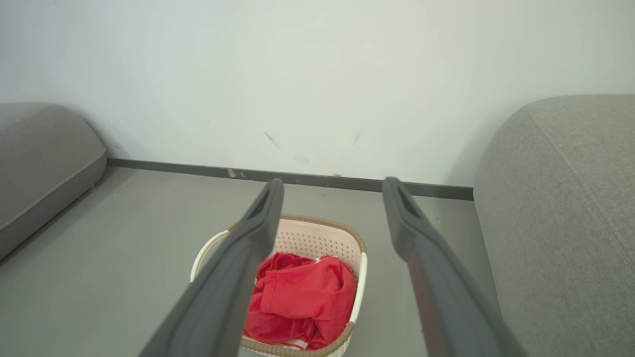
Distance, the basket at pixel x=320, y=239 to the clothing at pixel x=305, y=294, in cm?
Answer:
12.5
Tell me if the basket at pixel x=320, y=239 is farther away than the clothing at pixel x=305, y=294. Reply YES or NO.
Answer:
YES.
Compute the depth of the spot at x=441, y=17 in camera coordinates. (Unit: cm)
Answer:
41.1
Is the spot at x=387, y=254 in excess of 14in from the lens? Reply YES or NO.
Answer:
YES.
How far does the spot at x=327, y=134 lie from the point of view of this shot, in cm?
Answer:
63.8
